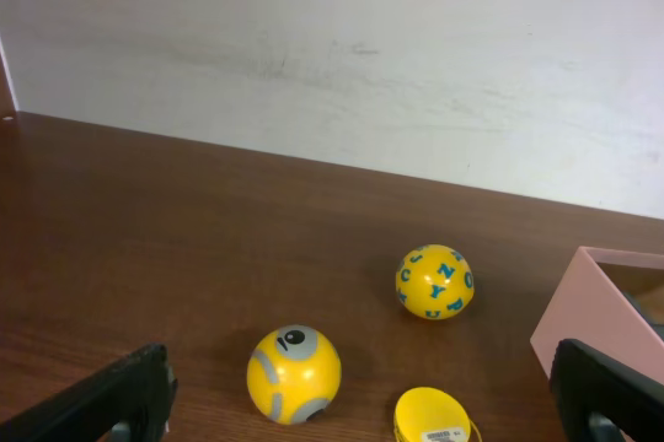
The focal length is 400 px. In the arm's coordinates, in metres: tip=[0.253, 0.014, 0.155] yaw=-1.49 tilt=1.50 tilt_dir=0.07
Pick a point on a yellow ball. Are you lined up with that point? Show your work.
Yellow ball: at (434, 280)
Spot straight below the gripper: below the picture
Offset right in the picture ~ 0.075 m
Offset up in the picture ~ 0.189 m
Picture right, in the arm's axes = (cos(yaw), sin(yaw)) = (cos(-1.49), sin(-1.49)) = (0.081, -0.997)
Picture up, in the arm's axes = (-sin(yaw), cos(yaw)) = (0.997, 0.081)
Move = offset right * picture right + offset up * picture up = 0.075 * (0.081, -0.997) + 0.189 * (0.997, 0.081) = (0.195, -0.059) m
Target = tip + move = (0.253, 0.014) + (0.195, -0.059) = (0.448, -0.045) m
Length of the move = sqrt(0.195**2 + (-0.059)**2) = 0.204 m
Lined up (within 0.02 m)? 0.204 >= 0.02, so no
